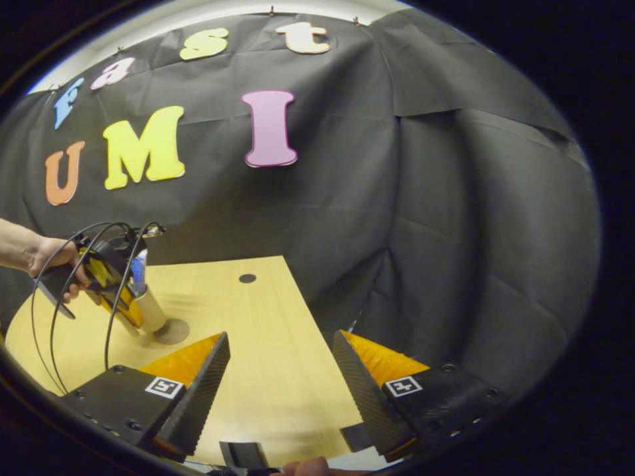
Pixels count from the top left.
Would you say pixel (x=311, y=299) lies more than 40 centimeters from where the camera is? yes
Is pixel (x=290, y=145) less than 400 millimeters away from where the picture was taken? no
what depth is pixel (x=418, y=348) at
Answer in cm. ~60.8 centimeters
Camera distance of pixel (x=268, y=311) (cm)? ~48.5 centimeters
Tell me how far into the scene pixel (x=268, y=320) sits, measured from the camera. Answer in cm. ~45.1 centimeters
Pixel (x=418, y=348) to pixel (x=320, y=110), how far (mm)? ~991 millimeters
